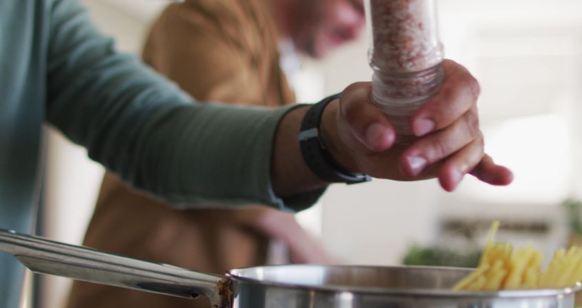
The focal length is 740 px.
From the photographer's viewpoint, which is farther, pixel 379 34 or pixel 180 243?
pixel 180 243

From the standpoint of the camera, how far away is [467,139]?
46 cm

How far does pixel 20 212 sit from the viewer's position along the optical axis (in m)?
0.77

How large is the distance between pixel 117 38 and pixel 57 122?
4.26m

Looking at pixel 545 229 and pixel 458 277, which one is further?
pixel 545 229

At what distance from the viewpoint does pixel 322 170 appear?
0.61 metres

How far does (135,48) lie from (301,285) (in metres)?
5.30

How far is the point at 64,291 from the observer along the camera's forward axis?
464cm

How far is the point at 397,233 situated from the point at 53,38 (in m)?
4.74

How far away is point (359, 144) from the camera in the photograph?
1.67 feet

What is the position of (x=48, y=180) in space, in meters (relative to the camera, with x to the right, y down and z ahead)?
(-1.45, 0.16, 4.37)

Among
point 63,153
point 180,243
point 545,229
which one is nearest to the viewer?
point 180,243

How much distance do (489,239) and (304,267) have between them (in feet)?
0.36

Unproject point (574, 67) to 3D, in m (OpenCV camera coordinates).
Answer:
(2.10, -0.65, 5.50)

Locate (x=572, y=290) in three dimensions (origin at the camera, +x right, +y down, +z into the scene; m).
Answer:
(0.14, 0.07, 0.37)

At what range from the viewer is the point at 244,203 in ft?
2.37

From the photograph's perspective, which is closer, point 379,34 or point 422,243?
point 379,34

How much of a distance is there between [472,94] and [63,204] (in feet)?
14.3

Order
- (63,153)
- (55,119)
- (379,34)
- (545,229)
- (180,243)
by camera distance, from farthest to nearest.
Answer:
(545,229) → (63,153) → (180,243) → (55,119) → (379,34)

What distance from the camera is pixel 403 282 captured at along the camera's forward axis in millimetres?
458

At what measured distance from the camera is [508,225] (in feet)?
17.7

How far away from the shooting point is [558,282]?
0.40 meters

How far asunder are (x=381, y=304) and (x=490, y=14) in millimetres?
5377
